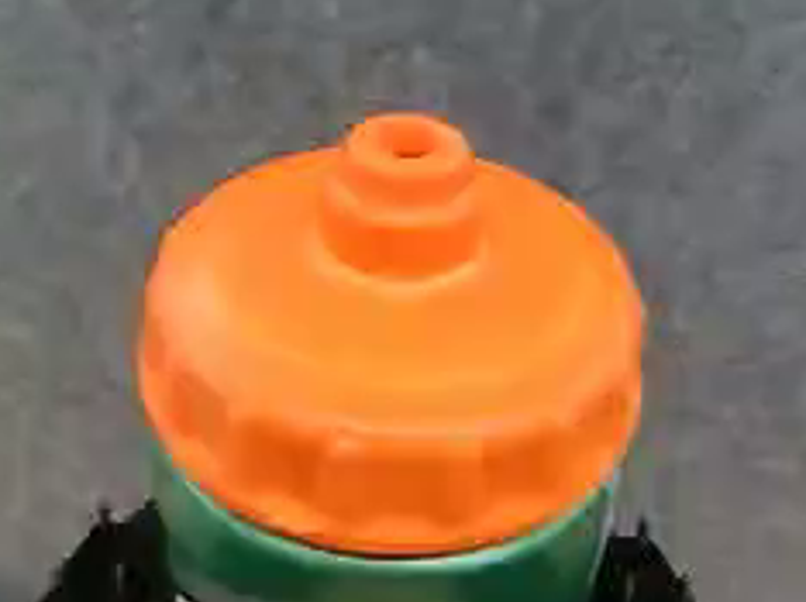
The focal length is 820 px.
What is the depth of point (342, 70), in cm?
24.7
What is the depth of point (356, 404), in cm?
8.9
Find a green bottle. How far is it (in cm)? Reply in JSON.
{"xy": [394, 335], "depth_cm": 9.4}
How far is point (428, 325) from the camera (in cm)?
9.5
